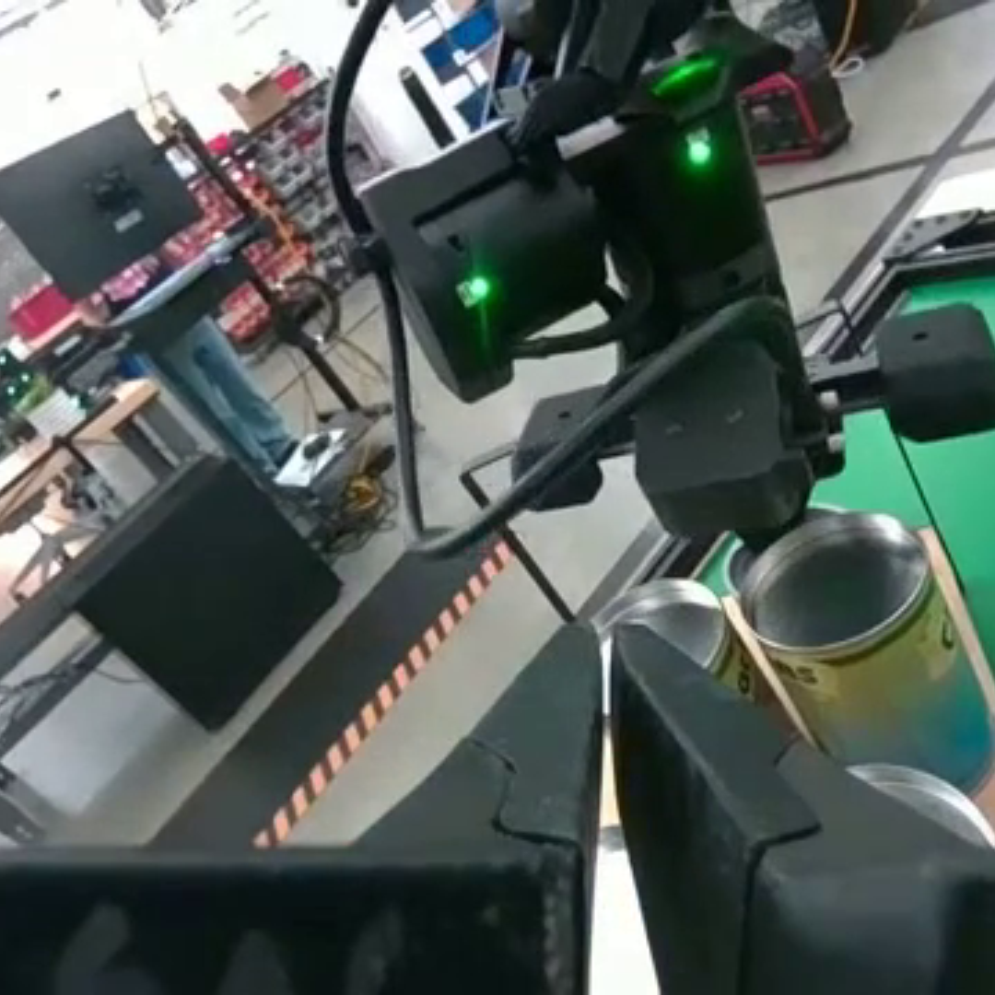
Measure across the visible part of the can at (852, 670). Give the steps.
Actual size ≈ 5.8 cm
Edges: (790, 696), (952, 631)
Size in pixels = √((952 − 790)² + (696 − 631)²) = 175 px
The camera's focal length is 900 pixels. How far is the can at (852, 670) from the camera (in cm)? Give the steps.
Distance = focal length × actual size / size in pixels = 900 × 5.8 / 175 = 29.8 cm
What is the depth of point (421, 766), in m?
2.014
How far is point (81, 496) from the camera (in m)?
3.873
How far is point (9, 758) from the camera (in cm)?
319.0
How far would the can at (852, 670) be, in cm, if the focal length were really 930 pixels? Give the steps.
Distance = focal length × actual size / size in pixels = 930 × 5.8 / 175 = 30.8 cm
